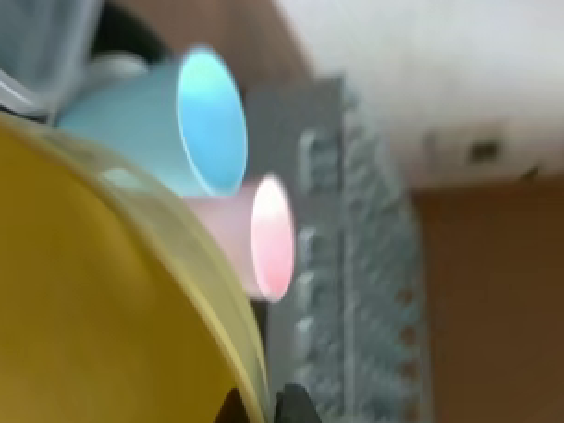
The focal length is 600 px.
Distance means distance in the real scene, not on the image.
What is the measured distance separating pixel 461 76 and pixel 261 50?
332 mm

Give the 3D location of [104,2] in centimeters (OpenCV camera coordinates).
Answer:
(-10.2, -12.0, 34.0)

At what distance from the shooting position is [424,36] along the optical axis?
0.78m

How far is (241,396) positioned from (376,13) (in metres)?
0.72

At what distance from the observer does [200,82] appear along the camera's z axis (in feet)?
1.12

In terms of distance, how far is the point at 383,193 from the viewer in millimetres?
771

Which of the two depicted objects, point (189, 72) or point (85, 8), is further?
point (189, 72)

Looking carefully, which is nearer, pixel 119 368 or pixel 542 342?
pixel 119 368

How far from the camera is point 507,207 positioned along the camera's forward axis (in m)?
1.19

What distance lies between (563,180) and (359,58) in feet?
1.87

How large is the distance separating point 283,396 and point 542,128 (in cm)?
100.5

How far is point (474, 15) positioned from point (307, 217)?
372 mm

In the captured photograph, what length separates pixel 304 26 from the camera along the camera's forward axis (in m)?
0.76

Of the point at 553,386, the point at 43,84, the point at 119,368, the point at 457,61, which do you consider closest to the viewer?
the point at 119,368

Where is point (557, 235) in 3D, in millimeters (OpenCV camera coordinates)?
(523, 45, 1146)

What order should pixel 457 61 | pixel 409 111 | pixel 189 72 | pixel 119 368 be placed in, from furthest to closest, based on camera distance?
pixel 409 111
pixel 457 61
pixel 189 72
pixel 119 368

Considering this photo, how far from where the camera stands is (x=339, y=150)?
0.58 m

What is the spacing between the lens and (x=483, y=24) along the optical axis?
0.75 metres

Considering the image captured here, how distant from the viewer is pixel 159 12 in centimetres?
45.3

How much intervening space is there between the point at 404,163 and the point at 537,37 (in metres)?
0.38

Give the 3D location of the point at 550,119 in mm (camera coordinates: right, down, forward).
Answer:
(427, -148, 959)

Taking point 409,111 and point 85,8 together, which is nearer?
point 85,8

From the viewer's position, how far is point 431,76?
2.808 ft
